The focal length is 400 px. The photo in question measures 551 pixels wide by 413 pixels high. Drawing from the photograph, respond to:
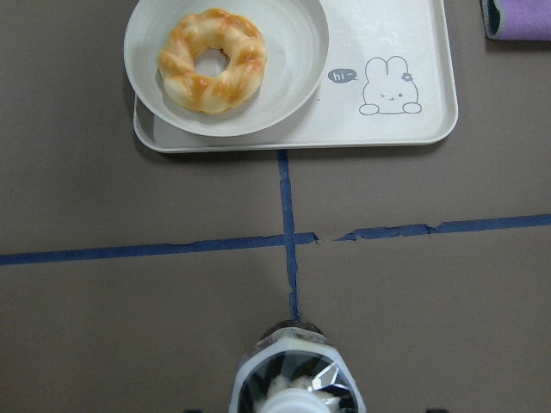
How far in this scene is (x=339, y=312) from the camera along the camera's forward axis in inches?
13.67

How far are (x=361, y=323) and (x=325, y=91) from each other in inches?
8.75

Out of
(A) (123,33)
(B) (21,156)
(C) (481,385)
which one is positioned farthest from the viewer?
(A) (123,33)

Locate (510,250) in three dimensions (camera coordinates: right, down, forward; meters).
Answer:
(0.207, 0.041, 0.353)

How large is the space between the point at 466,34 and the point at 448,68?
50 mm

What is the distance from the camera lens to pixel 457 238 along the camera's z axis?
358 mm

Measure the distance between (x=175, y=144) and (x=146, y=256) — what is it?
110 millimetres

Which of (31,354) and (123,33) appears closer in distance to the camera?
(31,354)

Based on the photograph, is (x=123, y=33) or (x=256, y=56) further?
(x=123, y=33)

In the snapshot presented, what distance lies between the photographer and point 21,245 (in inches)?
14.67

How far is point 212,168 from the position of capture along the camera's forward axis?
0.38 metres

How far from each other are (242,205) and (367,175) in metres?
0.12

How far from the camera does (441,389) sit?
330mm

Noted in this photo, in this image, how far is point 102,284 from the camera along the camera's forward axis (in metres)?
0.36

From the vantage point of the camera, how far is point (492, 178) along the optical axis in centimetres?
36.9

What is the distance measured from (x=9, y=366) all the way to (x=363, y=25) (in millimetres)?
466

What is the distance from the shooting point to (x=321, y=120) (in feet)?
1.27

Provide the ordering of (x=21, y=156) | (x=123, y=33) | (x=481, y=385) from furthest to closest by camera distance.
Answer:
(x=123, y=33)
(x=21, y=156)
(x=481, y=385)

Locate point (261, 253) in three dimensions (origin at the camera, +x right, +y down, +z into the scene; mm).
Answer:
(-14, 44, 362)

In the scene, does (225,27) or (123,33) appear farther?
(123,33)

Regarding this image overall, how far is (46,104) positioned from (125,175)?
0.387ft

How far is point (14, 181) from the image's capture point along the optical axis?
1.272ft

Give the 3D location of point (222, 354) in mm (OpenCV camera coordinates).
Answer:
(-47, 129, 344)
